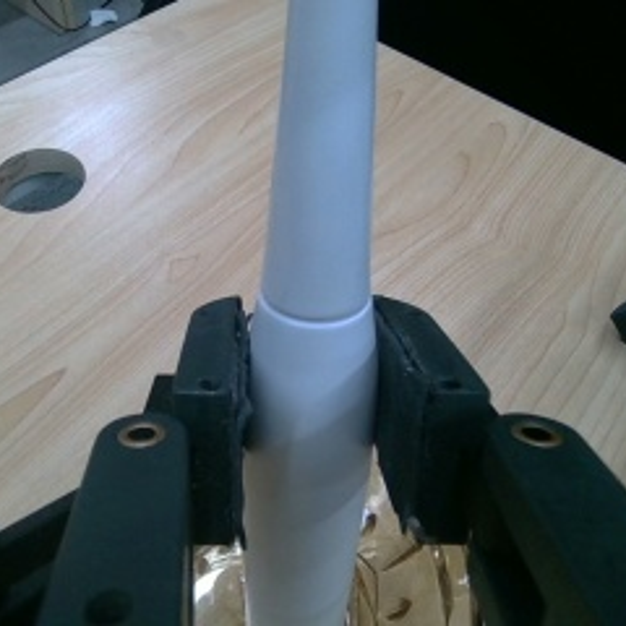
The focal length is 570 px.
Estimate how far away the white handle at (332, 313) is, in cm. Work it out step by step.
True size ≈ 1.9 cm
Edges: (257, 310), (374, 315)
Apparent size = √((374 − 257)² + (315 − 310)²) = 117 px
Distance from the camera = focal length × true size / apparent size = 570 × 1.9 / 117 = 9.3 cm
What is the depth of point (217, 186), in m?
0.307
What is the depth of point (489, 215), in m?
0.304
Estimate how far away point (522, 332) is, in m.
0.263
